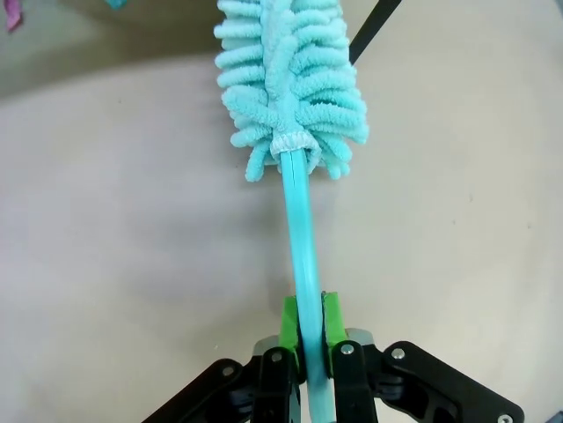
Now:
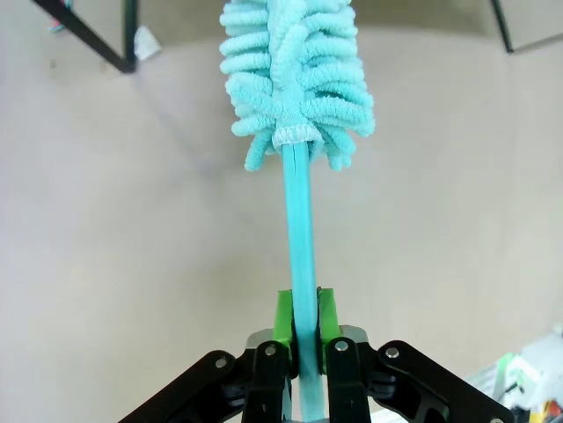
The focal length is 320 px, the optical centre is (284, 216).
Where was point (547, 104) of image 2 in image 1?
[437, 150]
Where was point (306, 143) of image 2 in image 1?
moved
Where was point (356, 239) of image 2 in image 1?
[46, 322]
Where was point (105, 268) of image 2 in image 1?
out of view
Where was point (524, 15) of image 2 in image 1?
[413, 13]
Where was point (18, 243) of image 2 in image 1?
out of view
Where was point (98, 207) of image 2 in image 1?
out of view
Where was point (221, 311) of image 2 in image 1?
out of view
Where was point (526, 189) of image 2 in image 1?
[361, 296]
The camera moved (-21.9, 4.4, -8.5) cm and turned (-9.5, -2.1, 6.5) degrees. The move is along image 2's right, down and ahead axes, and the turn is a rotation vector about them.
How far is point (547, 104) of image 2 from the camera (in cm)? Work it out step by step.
Match in image 1: (437, 150)
Lens distortion: too large to triangulate
Depth by eye ≈ 28.8 cm
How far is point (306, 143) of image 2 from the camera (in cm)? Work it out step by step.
Match in image 1: it moved, so can't triangulate
Depth by eye ≈ 11.7 cm
